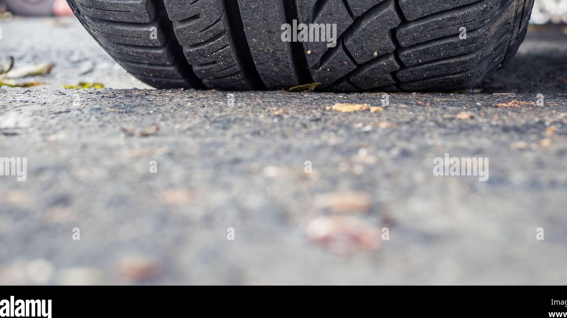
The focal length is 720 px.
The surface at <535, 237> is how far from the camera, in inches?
6.8 inches
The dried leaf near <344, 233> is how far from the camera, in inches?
6.9 inches
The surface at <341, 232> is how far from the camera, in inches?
7.0 inches
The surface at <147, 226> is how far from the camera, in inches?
7.1 inches
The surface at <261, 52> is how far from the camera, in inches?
12.0 inches
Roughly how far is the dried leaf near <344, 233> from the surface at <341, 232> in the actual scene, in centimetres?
0.1 centimetres
